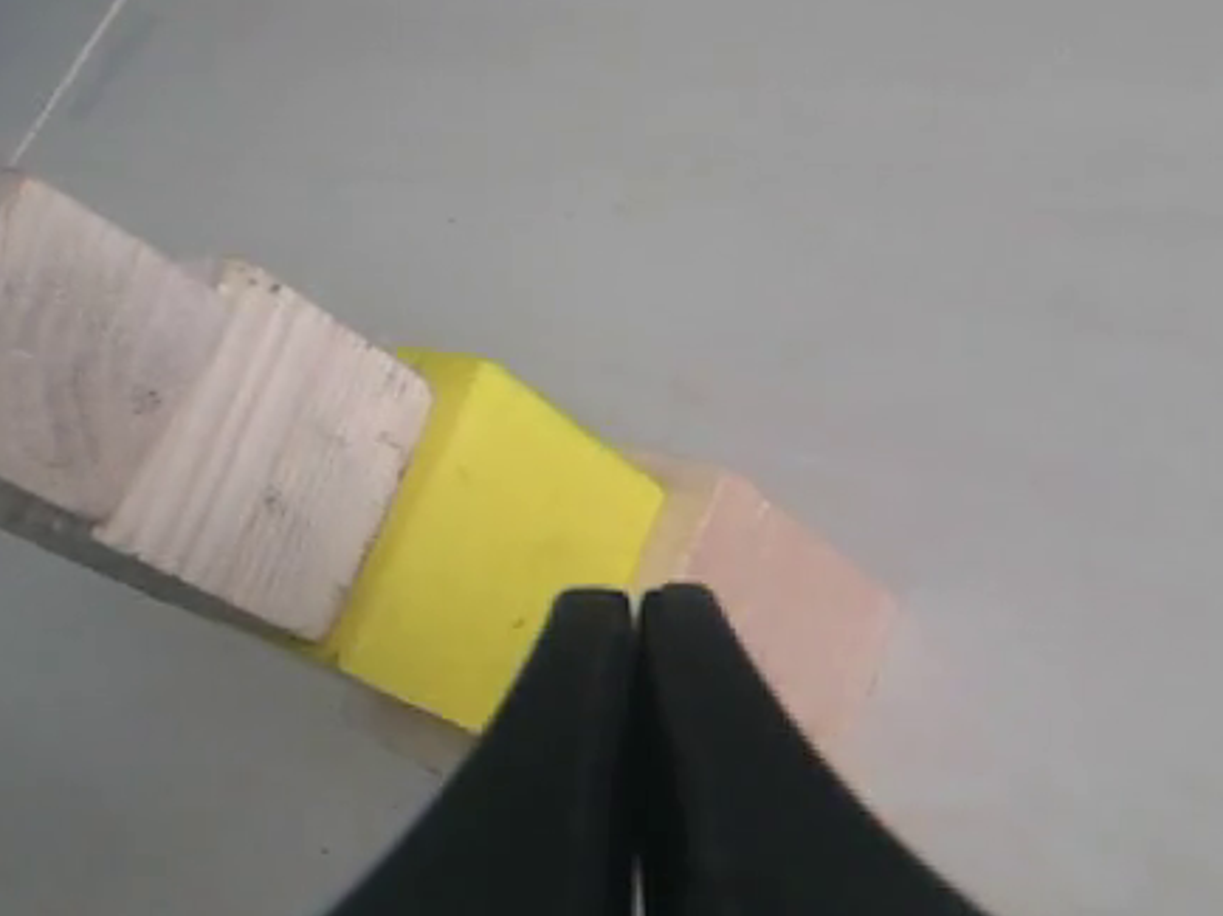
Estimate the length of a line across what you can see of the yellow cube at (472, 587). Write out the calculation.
True size ≈ 5.8 cm
Endpoints: (428, 712), (540, 398)
Size in pixels = √((540 − 428)² + (712 − 398)²) = 333 px
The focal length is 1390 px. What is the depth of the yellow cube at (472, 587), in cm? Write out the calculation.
Distance from the camera = focal length × true size / size in pixels = 1390 × 5.8 / 333 = 24.2 cm
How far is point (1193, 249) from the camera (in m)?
0.339
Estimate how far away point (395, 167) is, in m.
0.578
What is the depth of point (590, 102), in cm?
51.9
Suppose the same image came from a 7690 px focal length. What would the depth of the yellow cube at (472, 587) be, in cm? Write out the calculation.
Distance from the camera = focal length × true size / size in pixels = 7690 × 5.8 / 333 = 133.9 cm
